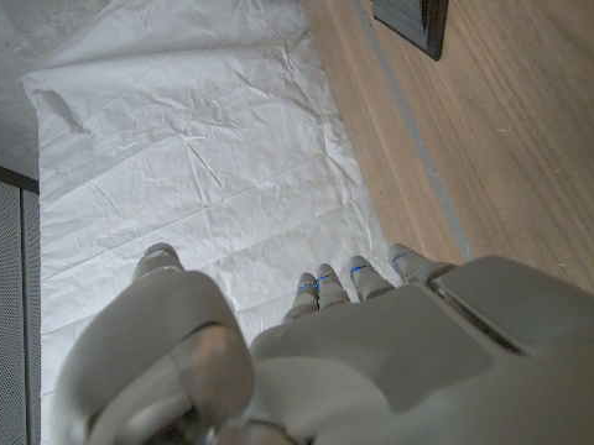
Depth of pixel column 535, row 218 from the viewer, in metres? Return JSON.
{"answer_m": 0.19}
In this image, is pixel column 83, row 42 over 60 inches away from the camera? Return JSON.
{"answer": false}
